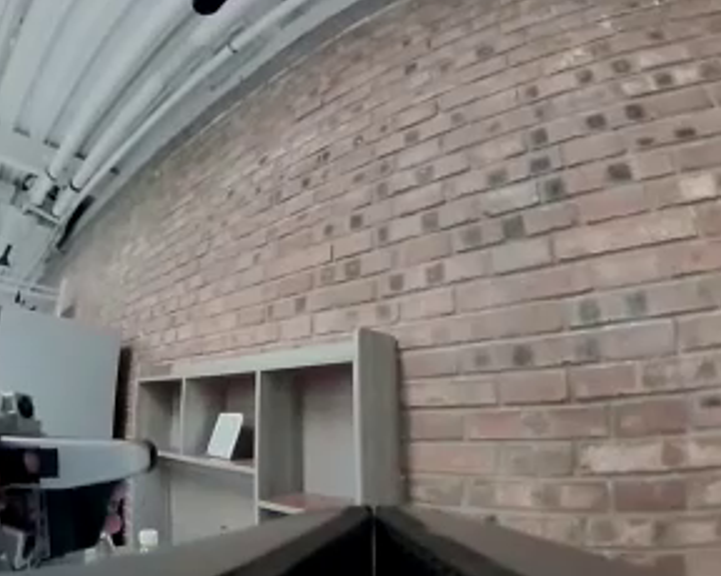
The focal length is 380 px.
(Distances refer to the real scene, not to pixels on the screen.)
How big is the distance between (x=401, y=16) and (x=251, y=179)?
71.2 cm

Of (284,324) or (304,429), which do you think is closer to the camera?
(304,429)

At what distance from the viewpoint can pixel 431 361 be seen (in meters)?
0.70

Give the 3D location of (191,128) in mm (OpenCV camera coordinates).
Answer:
(-836, -800, 1752)

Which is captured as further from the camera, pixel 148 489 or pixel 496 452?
pixel 148 489

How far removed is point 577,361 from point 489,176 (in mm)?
399

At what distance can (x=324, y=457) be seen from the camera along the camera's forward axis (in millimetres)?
774

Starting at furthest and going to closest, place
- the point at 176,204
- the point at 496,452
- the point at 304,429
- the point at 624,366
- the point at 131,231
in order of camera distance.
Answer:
1. the point at 131,231
2. the point at 176,204
3. the point at 304,429
4. the point at 496,452
5. the point at 624,366

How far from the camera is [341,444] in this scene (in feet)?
2.49

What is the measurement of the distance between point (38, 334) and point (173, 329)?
53.0 centimetres

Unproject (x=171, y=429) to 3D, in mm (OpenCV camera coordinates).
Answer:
(-632, 461, 1133)

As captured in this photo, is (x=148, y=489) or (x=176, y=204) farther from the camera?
(x=176, y=204)

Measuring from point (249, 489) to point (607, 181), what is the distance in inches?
41.97

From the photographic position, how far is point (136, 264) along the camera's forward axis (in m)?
1.71

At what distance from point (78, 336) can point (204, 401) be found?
76.5cm

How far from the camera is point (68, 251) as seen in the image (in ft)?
9.31

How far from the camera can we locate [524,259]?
0.65m

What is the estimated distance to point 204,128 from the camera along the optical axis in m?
1.65

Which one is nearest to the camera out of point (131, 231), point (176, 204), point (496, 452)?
point (496, 452)

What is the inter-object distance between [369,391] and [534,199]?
0.47 metres

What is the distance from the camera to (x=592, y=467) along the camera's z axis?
0.49 m

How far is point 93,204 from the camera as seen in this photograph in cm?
262.2

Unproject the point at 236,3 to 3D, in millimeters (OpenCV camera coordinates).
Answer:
(-444, -1029, 1178)
